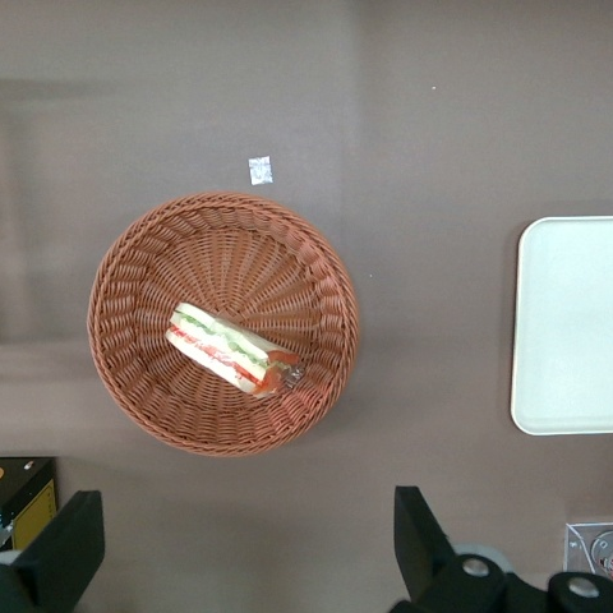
estimated width of the sandwich located at (230,349): 2.1 inches
the sandwich located at (230,349) length estimate: 6.4 inches
the cream tray located at (598,321) depth (from camera): 23.3 inches
the reddish-brown wicker basket located at (127,282) real width: 11.6 inches
